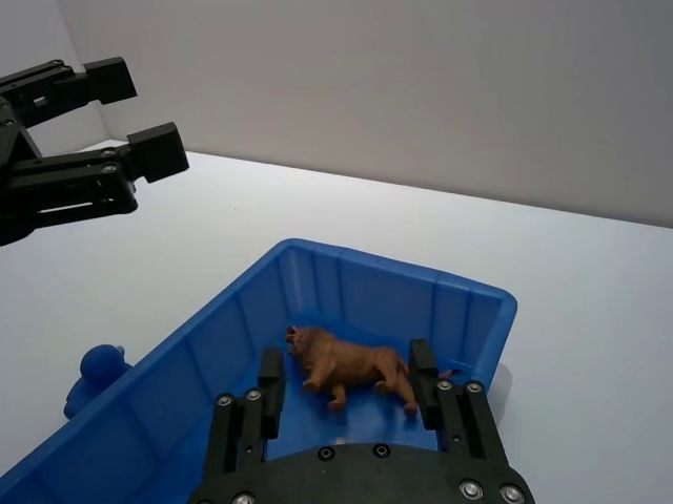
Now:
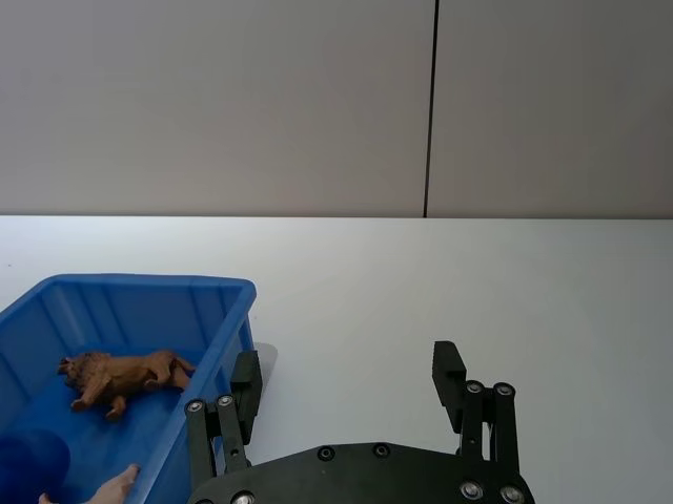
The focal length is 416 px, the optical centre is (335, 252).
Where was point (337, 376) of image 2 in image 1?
[596, 436]
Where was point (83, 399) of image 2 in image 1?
[313, 381]
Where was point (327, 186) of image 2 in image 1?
[579, 174]
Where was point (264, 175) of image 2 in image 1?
[499, 151]
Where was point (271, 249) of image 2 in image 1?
[498, 241]
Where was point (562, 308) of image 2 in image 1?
out of view
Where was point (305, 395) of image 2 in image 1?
[553, 449]
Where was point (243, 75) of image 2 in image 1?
[508, 27]
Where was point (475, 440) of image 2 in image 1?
on the gripper
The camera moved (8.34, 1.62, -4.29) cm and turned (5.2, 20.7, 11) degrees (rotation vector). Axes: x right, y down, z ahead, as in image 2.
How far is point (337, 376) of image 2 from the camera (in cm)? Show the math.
Same point in image 1: (596, 436)
Lens distortion: small
With the camera's turn undone = (596, 436) rotated by (-5.2, -20.7, -11) degrees = (454, 416)
Disparity in x = 454 − 337 = 117 px
Pixels from centre = 454 − 335 = 119 px
Depth = (focal length × move right − pixels from centre × move ahead) / disparity = (416 × 8.34 − 119 × (-4.29)) / 117 = (3469.44 − (-510.51)) / 117 = 3979.95 / 117 = 34.0 cm
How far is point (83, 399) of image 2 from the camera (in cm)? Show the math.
Same point in image 1: (313, 381)
Lens distortion: small
With the camera's turn undone = (313, 381) rotated by (-5.2, -20.7, -11) degrees = (183, 454)
Disparity in x = 183 − 83 = 100 px
Pixels from centre = 183 − 335 = -152 px
Depth = (focal length × move right − pixels from centre × move ahead) / disparity = (416 × 8.34 − (-152) × (-4.29)) / 100 = (3469.44 − 652.08) / 100 = 2817.36 / 100 = 28.2 cm
